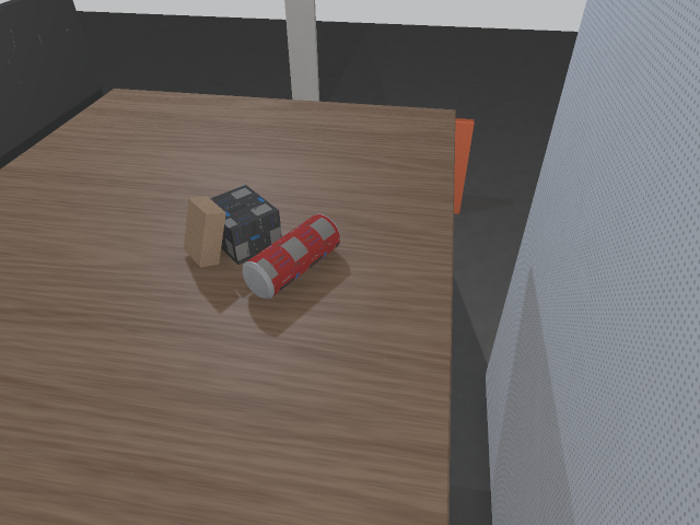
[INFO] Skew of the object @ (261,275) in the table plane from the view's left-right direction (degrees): 52 degrees
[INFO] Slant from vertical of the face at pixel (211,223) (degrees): 1 degree
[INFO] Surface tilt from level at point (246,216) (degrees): 0 degrees
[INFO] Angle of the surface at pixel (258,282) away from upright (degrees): 0 degrees
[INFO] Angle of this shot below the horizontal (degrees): 40 degrees
